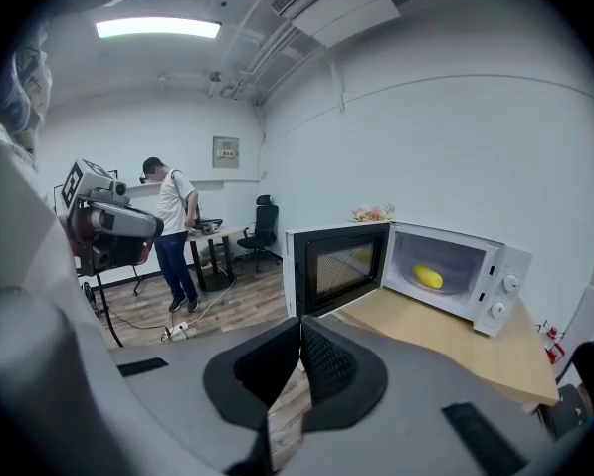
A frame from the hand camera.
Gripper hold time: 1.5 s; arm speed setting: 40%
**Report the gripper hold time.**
The gripper hold time is 1.5 s.

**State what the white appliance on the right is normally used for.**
It is normally used for heating or cooking food.

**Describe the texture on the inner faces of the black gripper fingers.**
The inner faces have a fine, raised grid-like texture.

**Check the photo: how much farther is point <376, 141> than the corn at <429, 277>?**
70.5 centimetres

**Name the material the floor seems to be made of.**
Wood or wood-look planks

